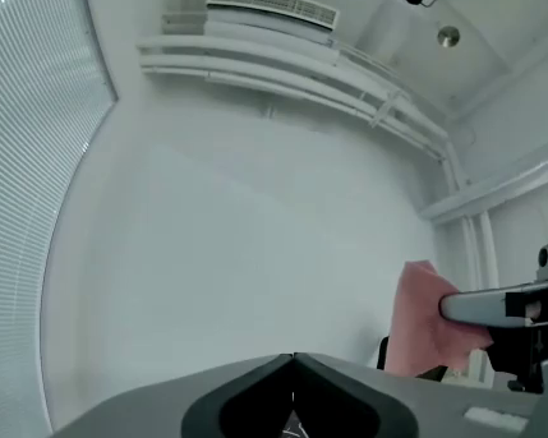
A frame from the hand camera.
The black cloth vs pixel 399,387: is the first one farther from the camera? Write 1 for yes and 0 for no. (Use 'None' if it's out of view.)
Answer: None
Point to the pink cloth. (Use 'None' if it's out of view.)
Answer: 427,321
